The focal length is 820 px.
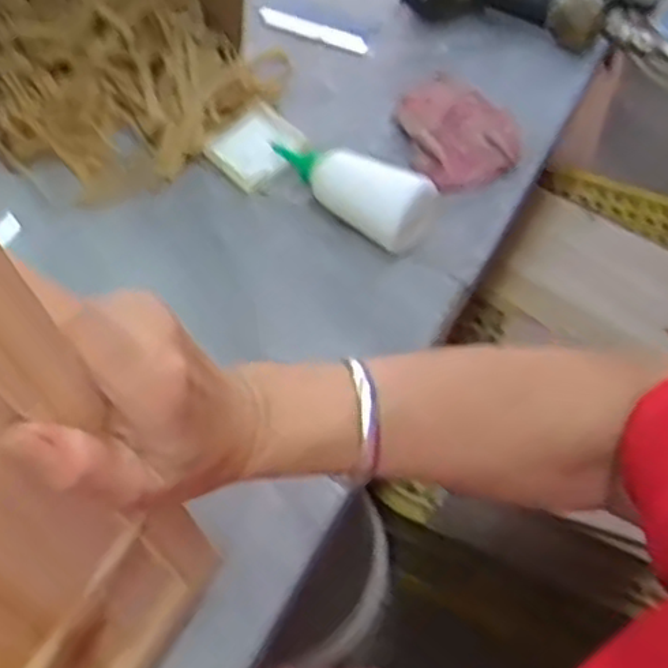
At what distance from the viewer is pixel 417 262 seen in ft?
2.229

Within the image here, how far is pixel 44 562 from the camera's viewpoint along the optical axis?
1.136ft

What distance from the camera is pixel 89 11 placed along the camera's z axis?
0.752 meters

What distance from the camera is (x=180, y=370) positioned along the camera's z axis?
0.309m

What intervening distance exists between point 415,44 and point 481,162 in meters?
0.172

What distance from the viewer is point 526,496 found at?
0.410 m

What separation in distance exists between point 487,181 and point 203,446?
0.470 meters

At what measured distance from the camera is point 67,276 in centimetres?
67.7

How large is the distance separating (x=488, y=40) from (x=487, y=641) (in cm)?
80.1

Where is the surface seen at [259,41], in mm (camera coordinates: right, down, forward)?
(-78, -308, 840)

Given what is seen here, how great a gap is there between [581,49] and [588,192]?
422 millimetres

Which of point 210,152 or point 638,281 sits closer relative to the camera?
point 210,152

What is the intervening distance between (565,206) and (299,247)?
61.5 cm

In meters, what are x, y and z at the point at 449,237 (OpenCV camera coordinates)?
(0.096, -0.081, 0.695)

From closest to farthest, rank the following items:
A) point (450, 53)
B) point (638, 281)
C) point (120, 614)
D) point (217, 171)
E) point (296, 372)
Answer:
1. point (296, 372)
2. point (120, 614)
3. point (217, 171)
4. point (450, 53)
5. point (638, 281)

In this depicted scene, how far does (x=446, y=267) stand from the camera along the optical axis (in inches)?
26.64

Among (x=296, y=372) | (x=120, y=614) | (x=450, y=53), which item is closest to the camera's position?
(x=296, y=372)

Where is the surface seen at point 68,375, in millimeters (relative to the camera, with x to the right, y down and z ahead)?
(-93, 15, 283)

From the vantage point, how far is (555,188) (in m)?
1.214

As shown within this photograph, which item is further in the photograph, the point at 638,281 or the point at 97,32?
the point at 638,281

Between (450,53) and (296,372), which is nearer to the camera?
(296,372)

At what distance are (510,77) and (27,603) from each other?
64.3cm

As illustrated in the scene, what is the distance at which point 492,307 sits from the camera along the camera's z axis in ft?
3.551
